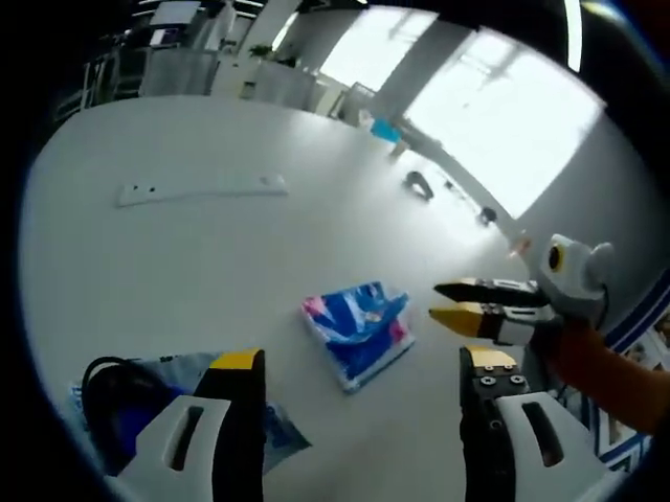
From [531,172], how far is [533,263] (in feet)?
2.88

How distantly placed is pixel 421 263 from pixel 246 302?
0.34 meters

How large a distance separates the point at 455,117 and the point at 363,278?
2445mm

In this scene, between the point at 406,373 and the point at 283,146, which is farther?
the point at 283,146

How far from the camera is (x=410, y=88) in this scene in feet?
6.84

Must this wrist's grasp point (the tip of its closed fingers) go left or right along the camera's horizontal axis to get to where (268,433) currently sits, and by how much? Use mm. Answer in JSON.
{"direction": "left", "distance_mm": 68}

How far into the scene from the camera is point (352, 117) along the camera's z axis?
1349mm

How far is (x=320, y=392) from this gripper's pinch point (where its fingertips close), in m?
0.11

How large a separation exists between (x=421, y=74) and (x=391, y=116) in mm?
722

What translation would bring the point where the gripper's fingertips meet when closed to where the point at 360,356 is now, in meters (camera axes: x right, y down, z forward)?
(0.008, 0.059, 0.107)

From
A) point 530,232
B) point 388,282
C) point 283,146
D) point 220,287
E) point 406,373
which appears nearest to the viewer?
point 220,287

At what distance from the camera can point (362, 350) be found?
237 mm

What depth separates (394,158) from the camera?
948 mm

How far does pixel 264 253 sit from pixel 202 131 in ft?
1.24

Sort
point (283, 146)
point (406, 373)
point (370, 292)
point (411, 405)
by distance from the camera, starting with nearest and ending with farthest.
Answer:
point (411, 405), point (406, 373), point (370, 292), point (283, 146)

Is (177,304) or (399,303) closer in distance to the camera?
(177,304)

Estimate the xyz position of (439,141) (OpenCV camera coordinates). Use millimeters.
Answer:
(914, -1271, 2076)

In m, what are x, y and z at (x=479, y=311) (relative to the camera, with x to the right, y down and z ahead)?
(0.110, 0.047, 0.171)

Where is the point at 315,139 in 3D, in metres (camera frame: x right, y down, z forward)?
(-0.124, -0.364, 0.609)

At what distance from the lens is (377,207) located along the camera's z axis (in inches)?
19.84

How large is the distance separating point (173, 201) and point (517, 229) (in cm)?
232.5

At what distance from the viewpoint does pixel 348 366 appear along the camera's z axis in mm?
215

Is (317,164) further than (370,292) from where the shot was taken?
Yes

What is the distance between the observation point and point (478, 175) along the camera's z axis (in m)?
1.89

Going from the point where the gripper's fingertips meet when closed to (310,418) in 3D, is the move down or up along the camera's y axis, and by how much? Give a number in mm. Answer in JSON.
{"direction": "down", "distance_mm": 100}

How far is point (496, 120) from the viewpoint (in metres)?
1.60

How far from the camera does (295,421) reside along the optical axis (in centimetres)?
15.6
